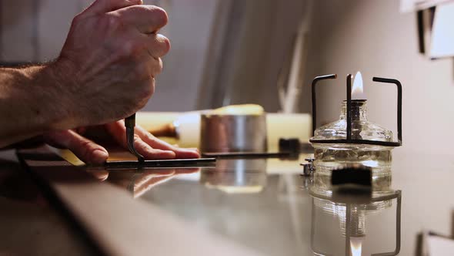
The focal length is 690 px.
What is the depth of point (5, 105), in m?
0.71
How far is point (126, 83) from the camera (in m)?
0.77
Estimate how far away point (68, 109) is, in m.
0.74
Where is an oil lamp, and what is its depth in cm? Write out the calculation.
Position in the image: (354, 133)
Endpoints: (347, 163), (360, 73)
Size in the image = sqrt((360 - 347)^2 + (163 - 73)^2) = 91 px
True size ≈ 8.5 cm
Distance from the camera = focal length * true size / size in the image = 690 * 8.5 / 91 = 64.5 cm
